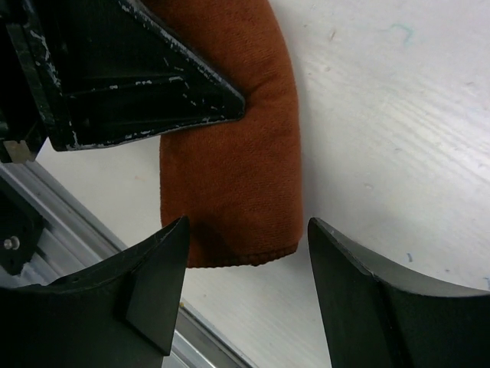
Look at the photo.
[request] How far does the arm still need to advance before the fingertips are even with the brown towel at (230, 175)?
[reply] 22 millimetres
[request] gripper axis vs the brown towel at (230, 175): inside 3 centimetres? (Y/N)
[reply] Y
